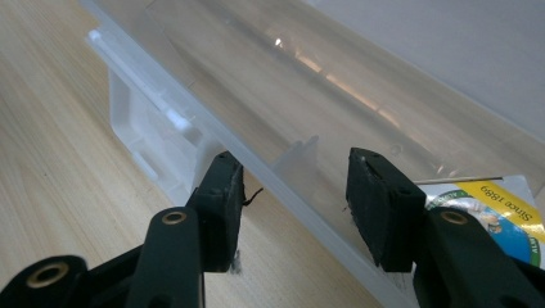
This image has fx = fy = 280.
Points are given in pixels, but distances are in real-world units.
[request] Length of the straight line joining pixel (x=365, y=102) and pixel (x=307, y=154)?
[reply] ~53 mm
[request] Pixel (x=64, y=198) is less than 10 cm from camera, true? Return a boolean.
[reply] false
